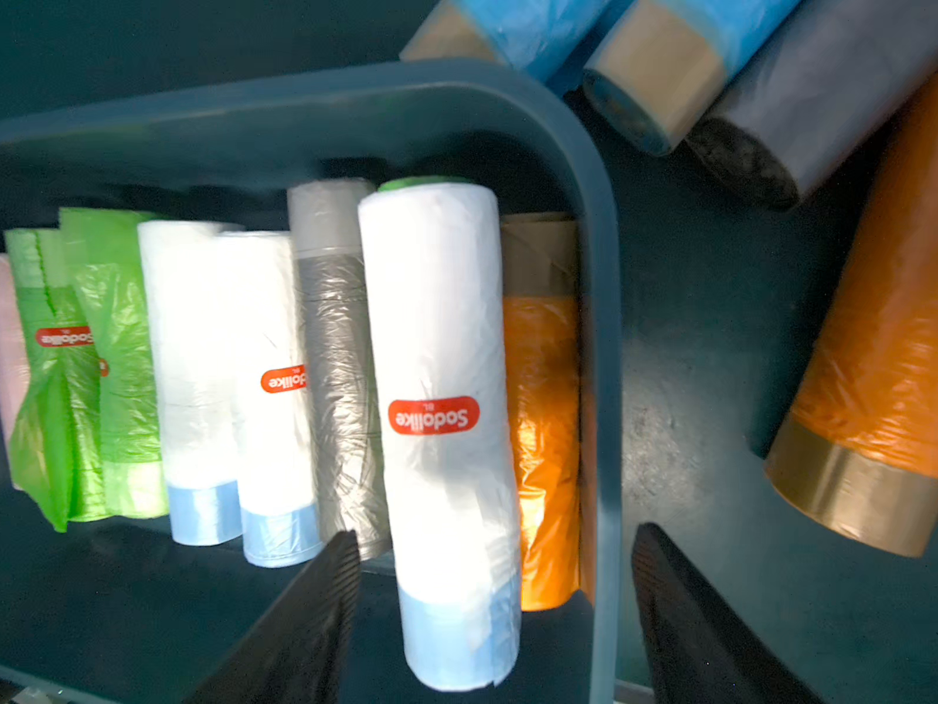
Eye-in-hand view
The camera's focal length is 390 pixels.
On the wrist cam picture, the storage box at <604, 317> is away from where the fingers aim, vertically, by 0.041 m up.
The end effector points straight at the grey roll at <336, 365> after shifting 0.066 m to the left and 0.001 m up.
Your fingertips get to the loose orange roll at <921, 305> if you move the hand 0.139 m to the right, 0.039 m up and 0.058 m forward.
